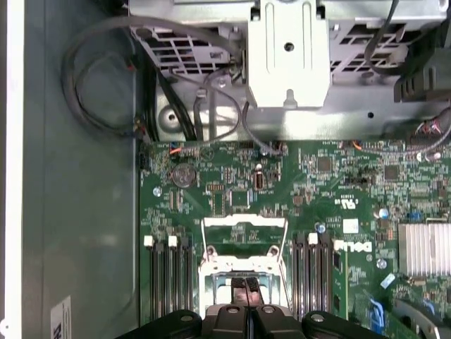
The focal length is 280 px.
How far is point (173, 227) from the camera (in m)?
0.246
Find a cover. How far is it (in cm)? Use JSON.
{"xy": [243, 217], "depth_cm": 24.5}
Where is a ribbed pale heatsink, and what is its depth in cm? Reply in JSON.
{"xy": [425, 248], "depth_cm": 22.9}
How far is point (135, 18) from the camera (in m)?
0.147
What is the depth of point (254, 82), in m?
0.164
